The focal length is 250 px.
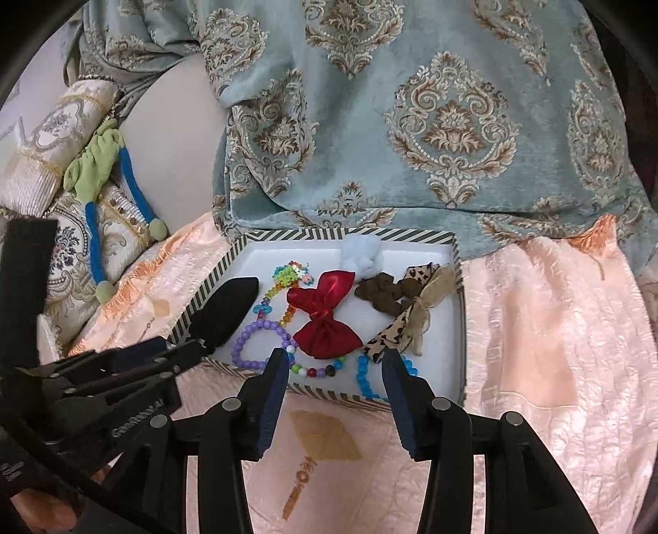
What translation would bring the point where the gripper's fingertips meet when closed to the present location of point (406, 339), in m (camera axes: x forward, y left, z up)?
(0.090, -0.066, -0.008)

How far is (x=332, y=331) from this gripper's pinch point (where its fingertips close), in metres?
0.12

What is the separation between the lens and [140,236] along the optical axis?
62.0 centimetres

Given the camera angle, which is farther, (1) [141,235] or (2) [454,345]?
(1) [141,235]

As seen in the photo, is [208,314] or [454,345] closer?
[454,345]

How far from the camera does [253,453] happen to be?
6.3 cm

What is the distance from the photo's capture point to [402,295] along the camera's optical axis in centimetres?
27.2

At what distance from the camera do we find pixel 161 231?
0.68 metres

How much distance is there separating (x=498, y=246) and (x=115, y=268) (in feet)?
2.91

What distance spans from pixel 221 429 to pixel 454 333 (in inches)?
9.01

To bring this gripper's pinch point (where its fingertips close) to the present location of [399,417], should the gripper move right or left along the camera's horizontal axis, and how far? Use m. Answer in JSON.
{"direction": "right", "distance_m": 0.024}

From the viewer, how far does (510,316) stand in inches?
8.65

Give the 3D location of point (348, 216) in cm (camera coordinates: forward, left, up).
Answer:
(39.2, -2.8, 11.9)

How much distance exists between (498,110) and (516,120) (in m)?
0.03

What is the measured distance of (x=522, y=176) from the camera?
0.909 ft

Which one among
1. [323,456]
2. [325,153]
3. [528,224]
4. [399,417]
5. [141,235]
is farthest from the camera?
[141,235]

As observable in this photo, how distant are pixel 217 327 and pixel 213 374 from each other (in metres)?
0.06

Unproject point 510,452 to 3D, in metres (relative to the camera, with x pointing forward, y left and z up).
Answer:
(0.048, -0.052, -0.047)

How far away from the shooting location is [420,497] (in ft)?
0.45

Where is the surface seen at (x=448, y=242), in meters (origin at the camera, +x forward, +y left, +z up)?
(0.305, -0.155, 0.065)

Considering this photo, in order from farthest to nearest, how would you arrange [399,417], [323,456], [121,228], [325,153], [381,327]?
[121,228] → [325,153] → [381,327] → [323,456] → [399,417]

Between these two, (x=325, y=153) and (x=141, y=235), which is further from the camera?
(x=141, y=235)

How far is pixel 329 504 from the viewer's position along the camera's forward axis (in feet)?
0.48

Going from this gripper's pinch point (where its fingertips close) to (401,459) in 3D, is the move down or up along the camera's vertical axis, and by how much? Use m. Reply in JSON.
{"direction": "down", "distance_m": 0.098}

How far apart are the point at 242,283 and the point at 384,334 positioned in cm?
19.9

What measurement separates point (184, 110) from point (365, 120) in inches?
18.06

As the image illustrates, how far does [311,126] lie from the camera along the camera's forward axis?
1.131 feet
